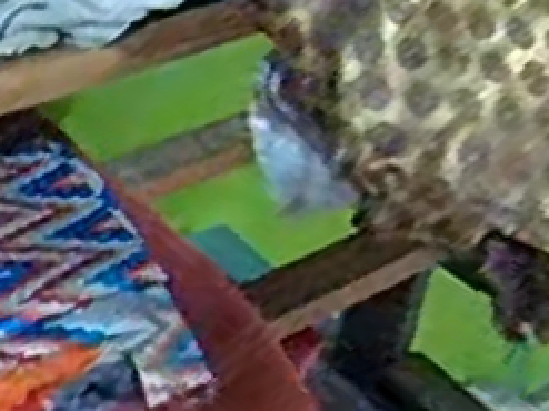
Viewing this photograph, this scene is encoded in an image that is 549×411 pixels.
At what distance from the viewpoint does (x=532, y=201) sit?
634 millimetres

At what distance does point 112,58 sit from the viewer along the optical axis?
624 millimetres

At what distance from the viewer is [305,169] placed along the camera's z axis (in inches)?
30.60

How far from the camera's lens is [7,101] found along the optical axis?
589 millimetres

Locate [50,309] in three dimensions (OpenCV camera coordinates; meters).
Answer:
(-0.106, 0.050, 0.640)

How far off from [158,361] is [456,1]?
232 mm

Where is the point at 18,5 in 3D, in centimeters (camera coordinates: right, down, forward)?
(-11.1, -8.7, 57.8)

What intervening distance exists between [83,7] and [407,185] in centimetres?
17.0

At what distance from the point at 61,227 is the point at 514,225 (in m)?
0.221

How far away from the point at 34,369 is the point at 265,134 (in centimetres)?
22.0

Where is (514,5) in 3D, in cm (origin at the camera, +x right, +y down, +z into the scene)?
(11.1, -9.4, 65.0)

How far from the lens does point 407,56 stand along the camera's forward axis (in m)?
0.634

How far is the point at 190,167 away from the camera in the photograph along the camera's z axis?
0.923 meters

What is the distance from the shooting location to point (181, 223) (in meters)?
1.293

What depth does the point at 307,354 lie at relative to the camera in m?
1.047

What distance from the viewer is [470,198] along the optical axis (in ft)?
2.042
